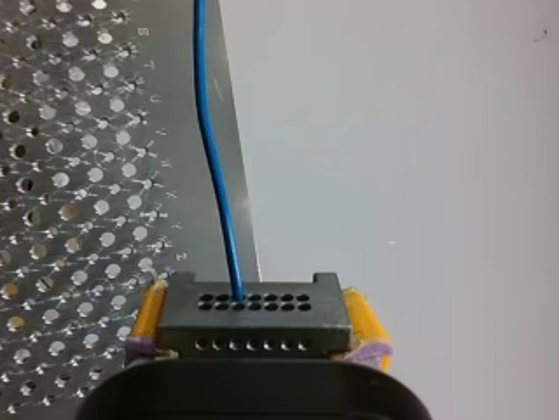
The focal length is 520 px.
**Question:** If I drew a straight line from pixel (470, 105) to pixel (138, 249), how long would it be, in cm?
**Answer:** 26.0 cm.

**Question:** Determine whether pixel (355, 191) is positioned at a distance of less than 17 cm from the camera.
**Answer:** No.

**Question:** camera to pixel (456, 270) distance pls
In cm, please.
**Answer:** 40.4 cm.

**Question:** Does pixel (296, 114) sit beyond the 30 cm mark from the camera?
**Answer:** Yes.

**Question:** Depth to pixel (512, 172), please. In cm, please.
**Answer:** 41.3 cm.

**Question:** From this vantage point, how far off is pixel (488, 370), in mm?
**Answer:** 417 mm.

